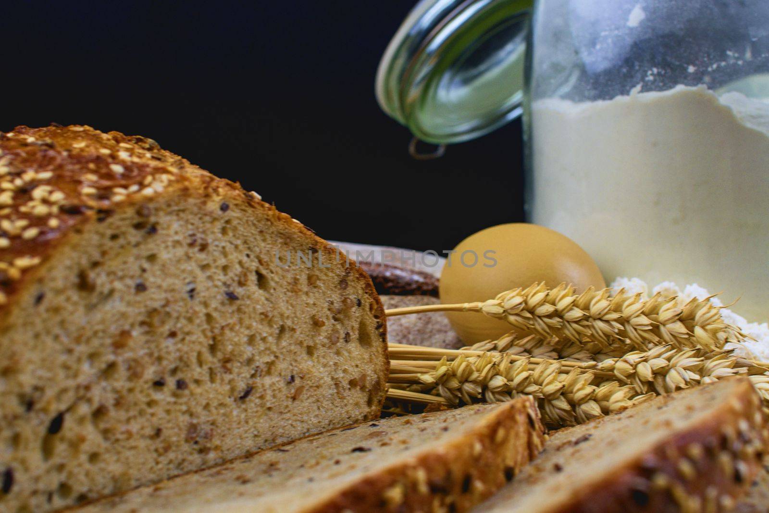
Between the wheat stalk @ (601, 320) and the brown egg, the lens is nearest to the wheat stalk.
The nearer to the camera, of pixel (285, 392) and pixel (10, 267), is pixel (10, 267).
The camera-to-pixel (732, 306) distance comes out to 298 mm.
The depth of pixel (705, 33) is 290 mm.
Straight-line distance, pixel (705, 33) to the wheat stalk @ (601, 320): 114 mm.
